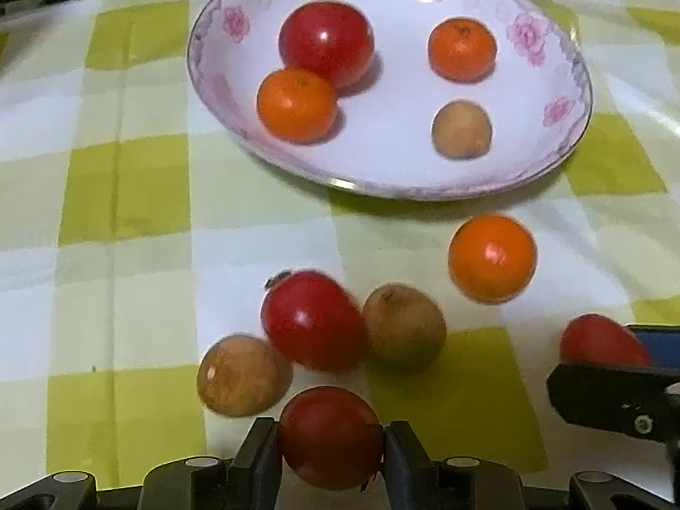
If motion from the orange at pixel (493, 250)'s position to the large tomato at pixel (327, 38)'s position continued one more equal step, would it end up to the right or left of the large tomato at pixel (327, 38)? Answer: left
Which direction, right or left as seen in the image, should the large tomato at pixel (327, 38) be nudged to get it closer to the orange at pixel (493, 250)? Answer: right
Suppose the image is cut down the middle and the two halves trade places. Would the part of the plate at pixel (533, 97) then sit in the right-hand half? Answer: no
